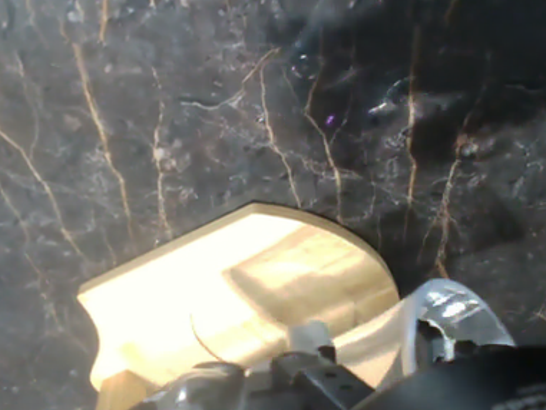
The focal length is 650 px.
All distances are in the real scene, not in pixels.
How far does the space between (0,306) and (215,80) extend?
201mm

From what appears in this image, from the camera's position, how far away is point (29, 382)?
42.9cm

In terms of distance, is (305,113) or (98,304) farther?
(98,304)

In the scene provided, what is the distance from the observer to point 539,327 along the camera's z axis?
398 millimetres

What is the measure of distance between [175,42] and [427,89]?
0.115 m

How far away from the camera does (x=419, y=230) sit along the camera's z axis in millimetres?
349

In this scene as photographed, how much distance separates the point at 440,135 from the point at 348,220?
6.6 centimetres

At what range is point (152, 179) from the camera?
32.6cm

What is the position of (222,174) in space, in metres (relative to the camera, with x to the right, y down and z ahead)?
(-0.025, -0.015, 0.324)

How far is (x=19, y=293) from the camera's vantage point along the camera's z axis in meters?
0.377

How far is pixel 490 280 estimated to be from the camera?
14.66 inches

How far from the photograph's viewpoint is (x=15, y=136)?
0.309 metres

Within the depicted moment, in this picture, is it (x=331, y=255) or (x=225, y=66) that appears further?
(x=331, y=255)

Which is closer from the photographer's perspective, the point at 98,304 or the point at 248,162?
the point at 248,162

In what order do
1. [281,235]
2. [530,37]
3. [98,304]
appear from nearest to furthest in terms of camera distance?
[530,37]
[281,235]
[98,304]

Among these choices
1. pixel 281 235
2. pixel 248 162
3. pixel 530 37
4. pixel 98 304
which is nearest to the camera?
pixel 530 37

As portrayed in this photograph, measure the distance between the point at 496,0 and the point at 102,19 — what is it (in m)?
0.165

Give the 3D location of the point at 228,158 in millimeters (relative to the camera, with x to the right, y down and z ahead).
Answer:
(-22, -23, 319)

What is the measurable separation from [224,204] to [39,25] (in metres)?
0.123

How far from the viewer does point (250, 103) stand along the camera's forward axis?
0.299 metres

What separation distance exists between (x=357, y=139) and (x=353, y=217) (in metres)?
0.049

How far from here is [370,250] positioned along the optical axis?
35.4 cm

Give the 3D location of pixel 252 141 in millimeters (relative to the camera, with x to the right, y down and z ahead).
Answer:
(-10, -31, 312)
